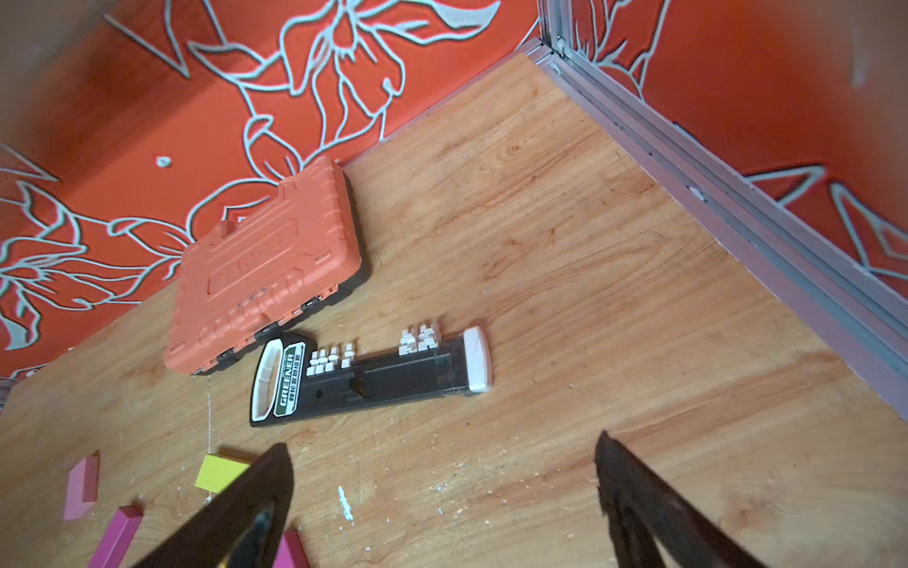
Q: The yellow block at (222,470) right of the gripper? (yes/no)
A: No
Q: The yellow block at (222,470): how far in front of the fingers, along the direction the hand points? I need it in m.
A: About 0.149 m
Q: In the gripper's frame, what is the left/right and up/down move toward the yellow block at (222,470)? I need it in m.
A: Left: 0.234 m / down: 0.228 m
